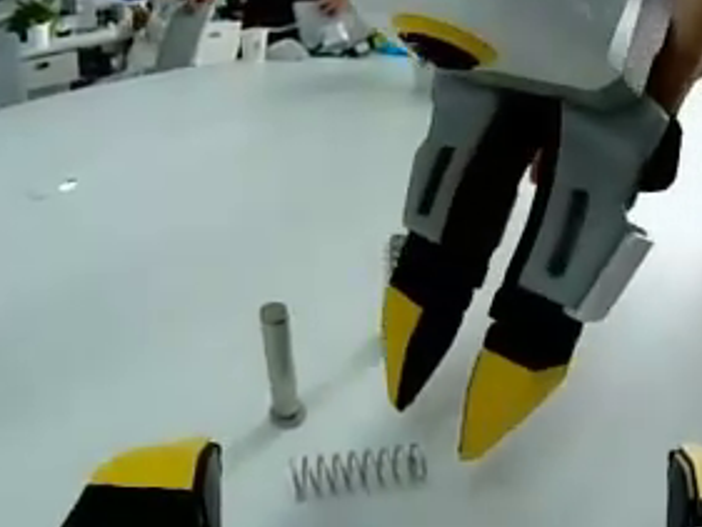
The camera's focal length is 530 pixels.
(1) I'd like the distance from the camera to point (x=326, y=3).
a. 6938 mm b. 2383 mm c. 1396 mm d. 4066 mm
Solution: c
(2) Is the separation between point (x=111, y=3) and the camera under 7000 mm?
a. Yes b. No
Solution: a
(3) In this picture, how far from the camera is point (x=291, y=241)?
a. 51 mm b. 100 mm c. 196 mm d. 384 mm
Solution: d
(4) Checking: how far is point (x=478, y=38) from my camera right now?
a. 42 mm b. 188 mm c. 69 mm d. 114 mm
Solution: d
(5) Any idea how far point (x=111, y=3) is from point (x=493, y=53)?
a. 9501 mm b. 2754 mm c. 5115 mm d. 1483 mm
Solution: c
(6) Find which of point (x=493, y=53) and point (x=358, y=435) lies farther from the camera.
a. point (x=358, y=435) b. point (x=493, y=53)
Solution: a
(7) i need the depth for point (x=113, y=103)
a. 1866 mm b. 3967 mm c. 878 mm
Solution: c
